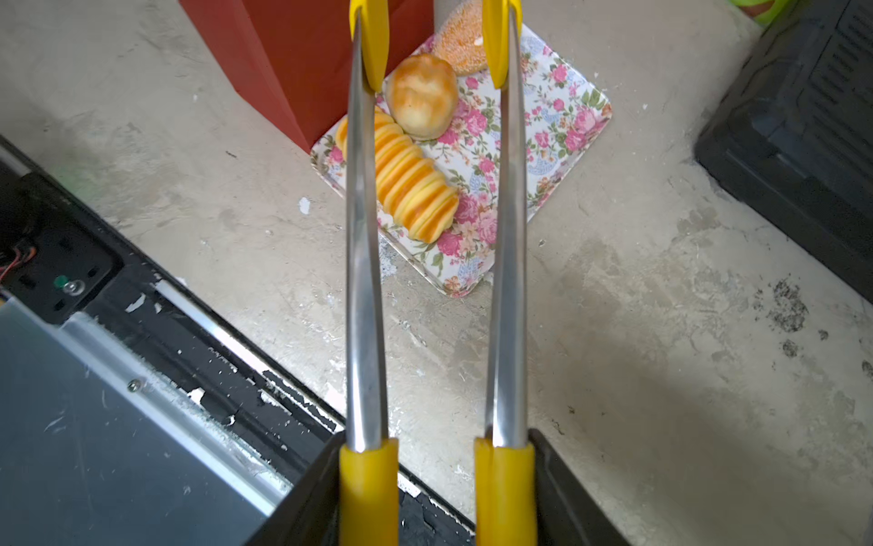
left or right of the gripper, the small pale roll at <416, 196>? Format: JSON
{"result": "left"}
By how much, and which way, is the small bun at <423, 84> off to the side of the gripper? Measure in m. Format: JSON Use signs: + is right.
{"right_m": -0.014}
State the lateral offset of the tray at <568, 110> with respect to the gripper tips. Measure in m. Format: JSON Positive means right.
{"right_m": 0.157}
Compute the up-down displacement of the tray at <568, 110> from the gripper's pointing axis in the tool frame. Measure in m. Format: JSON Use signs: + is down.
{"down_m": -0.085}
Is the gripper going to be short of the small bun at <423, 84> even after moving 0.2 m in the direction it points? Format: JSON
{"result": true}
